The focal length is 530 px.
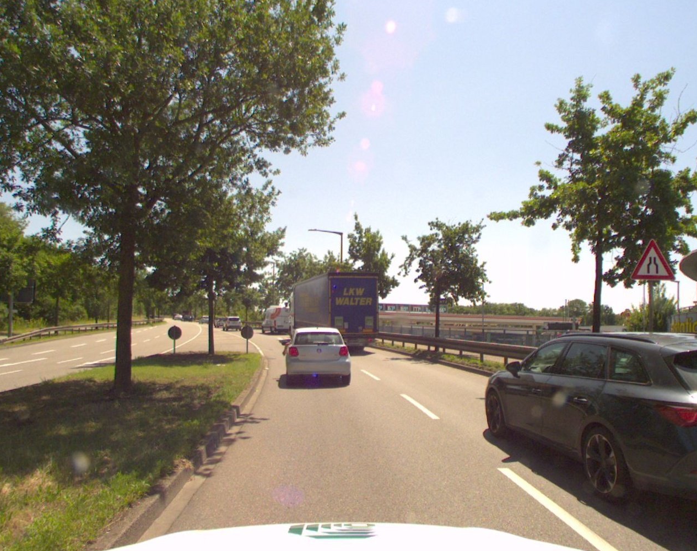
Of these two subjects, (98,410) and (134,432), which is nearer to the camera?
(134,432)

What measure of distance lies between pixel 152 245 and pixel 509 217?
27.5ft

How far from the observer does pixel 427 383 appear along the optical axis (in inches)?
528

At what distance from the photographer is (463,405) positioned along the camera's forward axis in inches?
391

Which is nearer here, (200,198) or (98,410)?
(98,410)

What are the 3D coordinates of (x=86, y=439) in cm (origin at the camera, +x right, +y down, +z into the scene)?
(-320, 198, 624)

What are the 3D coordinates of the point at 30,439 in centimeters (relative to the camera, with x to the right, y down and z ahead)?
(-395, 201, 629)

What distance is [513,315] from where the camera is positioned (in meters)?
70.9

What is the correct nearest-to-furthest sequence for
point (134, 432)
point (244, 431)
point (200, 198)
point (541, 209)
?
point (134, 432) < point (244, 431) < point (200, 198) < point (541, 209)

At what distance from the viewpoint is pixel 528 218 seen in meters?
13.5

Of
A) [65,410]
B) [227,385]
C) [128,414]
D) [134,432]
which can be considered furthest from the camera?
[227,385]

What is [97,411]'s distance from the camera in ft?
27.5

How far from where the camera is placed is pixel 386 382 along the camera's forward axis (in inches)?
547

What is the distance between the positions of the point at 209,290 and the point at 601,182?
47.9ft

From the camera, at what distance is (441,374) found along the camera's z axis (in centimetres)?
1564

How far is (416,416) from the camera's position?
8629mm

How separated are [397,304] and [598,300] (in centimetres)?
5672

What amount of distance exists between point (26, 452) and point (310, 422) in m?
3.98

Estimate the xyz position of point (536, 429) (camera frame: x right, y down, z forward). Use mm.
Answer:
(2074, 1694, 5909)

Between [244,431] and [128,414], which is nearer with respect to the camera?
[244,431]

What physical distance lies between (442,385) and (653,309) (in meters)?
35.5

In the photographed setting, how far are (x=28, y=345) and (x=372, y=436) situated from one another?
111 ft

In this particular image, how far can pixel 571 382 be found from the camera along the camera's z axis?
536cm
